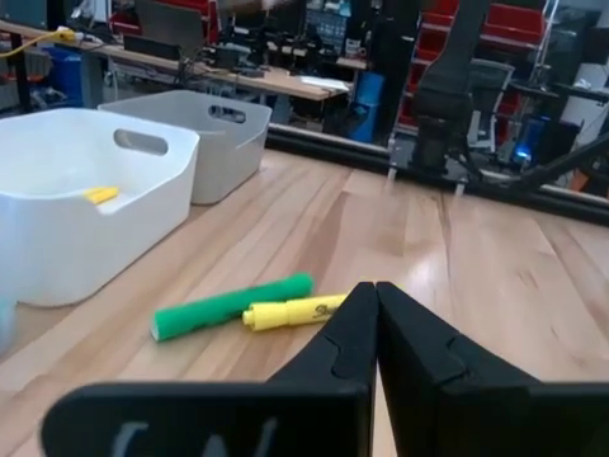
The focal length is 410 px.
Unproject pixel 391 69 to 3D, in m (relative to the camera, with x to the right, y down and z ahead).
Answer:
(0.782, -1.427, 3.629)

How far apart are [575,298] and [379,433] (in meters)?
0.279

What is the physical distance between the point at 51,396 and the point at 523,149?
3894 millimetres

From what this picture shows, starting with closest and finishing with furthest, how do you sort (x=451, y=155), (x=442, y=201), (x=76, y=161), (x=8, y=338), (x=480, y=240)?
1. (x=8, y=338)
2. (x=76, y=161)
3. (x=480, y=240)
4. (x=442, y=201)
5. (x=451, y=155)

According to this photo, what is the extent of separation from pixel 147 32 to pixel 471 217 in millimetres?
2146

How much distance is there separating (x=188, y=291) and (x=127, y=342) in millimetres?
61

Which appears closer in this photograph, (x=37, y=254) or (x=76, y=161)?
(x=37, y=254)

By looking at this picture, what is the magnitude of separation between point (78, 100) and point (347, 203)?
3.111 meters

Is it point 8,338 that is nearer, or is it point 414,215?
point 8,338

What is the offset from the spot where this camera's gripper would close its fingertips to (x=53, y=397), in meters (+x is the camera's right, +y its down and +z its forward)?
(-0.147, 0.066, 0.111)

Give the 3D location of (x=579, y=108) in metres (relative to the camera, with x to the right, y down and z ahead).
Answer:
(2.240, -0.981, 3.149)

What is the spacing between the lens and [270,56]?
2556 millimetres

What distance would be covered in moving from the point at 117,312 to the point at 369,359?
256 mm

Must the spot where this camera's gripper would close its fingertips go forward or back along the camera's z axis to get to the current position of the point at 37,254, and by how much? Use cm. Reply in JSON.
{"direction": "forward", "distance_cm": 14.1}

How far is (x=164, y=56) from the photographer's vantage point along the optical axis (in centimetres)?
196.2

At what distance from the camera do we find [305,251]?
38.9cm

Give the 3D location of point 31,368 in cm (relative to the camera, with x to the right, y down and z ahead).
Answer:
(-14.7, 7.6, 23.3)

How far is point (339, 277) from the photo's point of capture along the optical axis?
1.174ft

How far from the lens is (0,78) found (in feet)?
8.214

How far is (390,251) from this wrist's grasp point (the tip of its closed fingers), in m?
0.313

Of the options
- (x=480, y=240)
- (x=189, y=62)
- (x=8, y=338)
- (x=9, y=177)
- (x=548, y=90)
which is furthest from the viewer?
(x=548, y=90)

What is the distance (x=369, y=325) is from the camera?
0.254ft

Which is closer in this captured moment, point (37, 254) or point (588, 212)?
point (37, 254)

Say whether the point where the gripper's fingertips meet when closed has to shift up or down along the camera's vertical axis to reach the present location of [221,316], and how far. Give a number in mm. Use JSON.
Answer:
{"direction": "down", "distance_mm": 39}

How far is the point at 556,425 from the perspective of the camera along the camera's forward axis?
3.3cm

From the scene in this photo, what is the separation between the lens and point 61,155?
40.4 centimetres

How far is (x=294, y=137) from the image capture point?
0.707 meters
